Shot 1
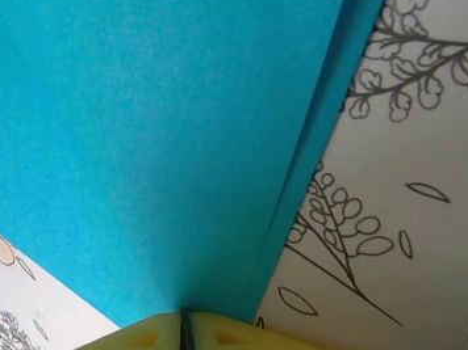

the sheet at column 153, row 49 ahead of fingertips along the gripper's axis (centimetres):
0.6
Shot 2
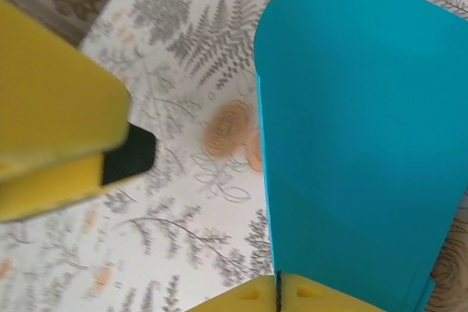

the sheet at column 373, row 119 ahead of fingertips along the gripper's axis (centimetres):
5.0
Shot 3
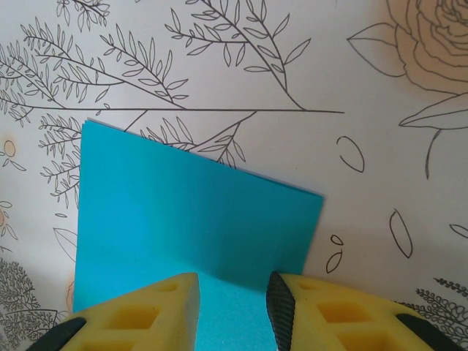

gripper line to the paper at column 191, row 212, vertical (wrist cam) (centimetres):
1.8 up
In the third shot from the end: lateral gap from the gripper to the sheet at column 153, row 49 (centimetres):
0.6 to the left
